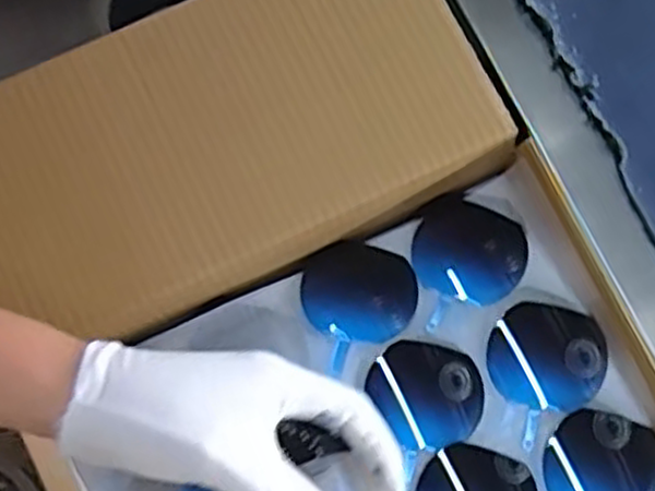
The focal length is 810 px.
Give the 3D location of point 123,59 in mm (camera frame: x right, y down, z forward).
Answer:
(-109, -100, 450)

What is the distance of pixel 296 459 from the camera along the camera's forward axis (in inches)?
12.76

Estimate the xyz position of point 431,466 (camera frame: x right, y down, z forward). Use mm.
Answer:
(56, 118, 422)

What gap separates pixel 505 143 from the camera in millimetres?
435

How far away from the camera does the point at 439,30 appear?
1.473 feet

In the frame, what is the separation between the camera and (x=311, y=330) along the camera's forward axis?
17.34 inches

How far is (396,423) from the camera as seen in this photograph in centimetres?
43.2

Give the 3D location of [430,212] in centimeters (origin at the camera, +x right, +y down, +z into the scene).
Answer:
(6.2, -1.9, 47.7)

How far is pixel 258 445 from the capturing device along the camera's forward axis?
315 mm

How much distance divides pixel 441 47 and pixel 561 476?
240 mm

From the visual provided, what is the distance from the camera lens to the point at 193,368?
1.072 feet

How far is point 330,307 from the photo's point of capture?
44.5cm

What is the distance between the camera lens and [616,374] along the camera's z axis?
1.400 ft

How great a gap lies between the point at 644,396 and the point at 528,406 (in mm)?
61

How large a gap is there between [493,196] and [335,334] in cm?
12.3
